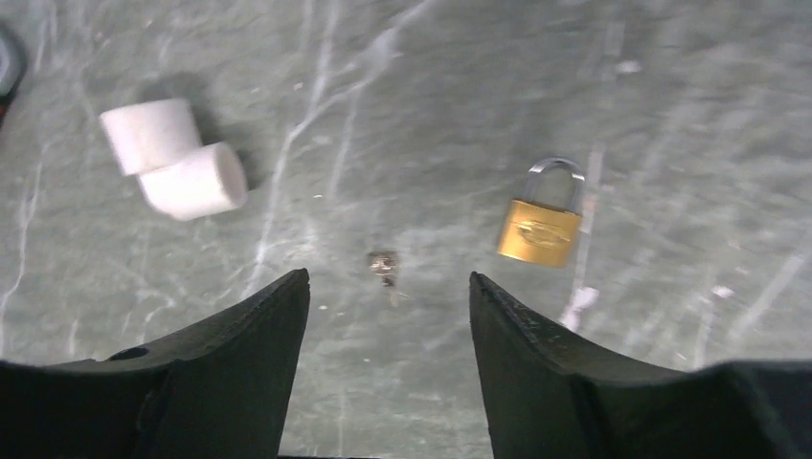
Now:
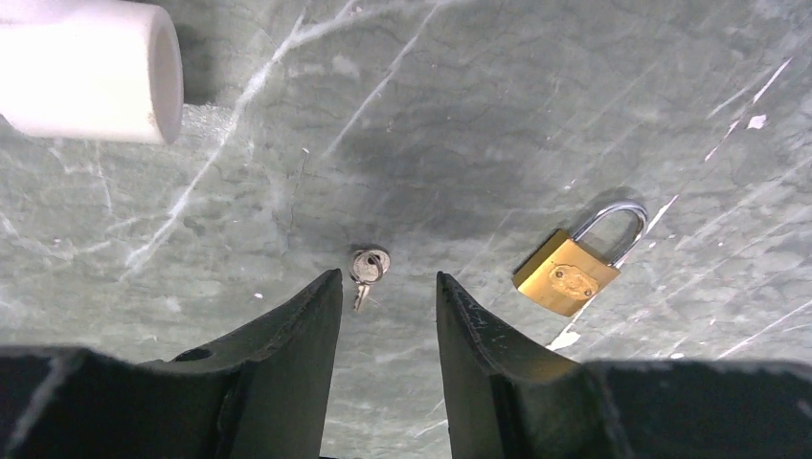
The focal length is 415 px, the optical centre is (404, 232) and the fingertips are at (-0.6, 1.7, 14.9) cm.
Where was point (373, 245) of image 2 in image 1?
[382, 249]
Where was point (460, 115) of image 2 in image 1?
[400, 143]
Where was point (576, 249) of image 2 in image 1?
[528, 206]
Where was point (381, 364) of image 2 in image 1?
[431, 352]
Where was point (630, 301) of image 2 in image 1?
[624, 244]
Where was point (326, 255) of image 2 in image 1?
[355, 265]
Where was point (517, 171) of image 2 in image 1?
[457, 166]
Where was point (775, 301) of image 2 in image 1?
[796, 208]
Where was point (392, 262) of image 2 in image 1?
[400, 259]
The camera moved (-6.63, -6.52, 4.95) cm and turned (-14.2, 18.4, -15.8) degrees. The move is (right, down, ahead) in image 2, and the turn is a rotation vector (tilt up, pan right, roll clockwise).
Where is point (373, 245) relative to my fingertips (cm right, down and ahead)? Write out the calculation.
In image 1: (382, 249)
Lens distortion: small
Without the rotation = (382, 249) rotated by (14.2, -18.4, 15.8) degrees = (251, 116)
Disparity in y = 116 − 245 = -129 px
Pixels from centre = 116 − 232 = -116 px
Depth = (focal length × move down − pixels from centre × move ahead) / disparity = (415 × (-6.52) − (-116) × 4.95) / (-129) = (-2705.8 − (-574.2)) / (-129) = -2131.6 / (-129) = 16.5 cm
Right of the camera = (x − centre x) × depth / focal length = (373 − 404) × 16.5 / 415 = -1.2 cm
Down from the camera = (y − centre y) × depth / focal length = (245 − 232) × 16.5 / 415 = 0.5 cm
From the fingertips = (right, down, depth) − fingertips = (-1.2, 0.5, 16.5) − (-0.6, 1.7, 14.9) = (-0.6, -1.2, 1.6) cm
Between the fingers? no
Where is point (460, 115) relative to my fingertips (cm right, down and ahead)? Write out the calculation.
In image 1: (400, 143)
Lens distortion: small
Without the rotation = (400, 143) rotated by (14.2, -18.4, 15.8) degrees = (300, 2)
Disparity in x = 300 − 460 = -160 px
Pixels from centre = 300 − 404 = -104 px
Depth = (focal length × move right − pixels from centre × move ahead) / disparity = (415 × (-6.63) − (-104) × 4.95) / (-160) = (-2751.45 − (-514.8)) / (-160) = -2236.65 / (-160) = 14.0 cm
Right of the camera = (x − centre x) × depth / focal length = (460 − 404) × 14.0 / 415 = 1.9 cm
Down from the camera = (y − centre y) × depth / focal length = (115 − 232) × 14.0 / 415 = -3.9 cm
From the fingertips = (right, down, depth) − fingertips = (1.9, -3.9, 14.0) − (-0.6, 1.7, 14.9) = (2.5, -5.6, -0.9) cm
Between the fingers? no
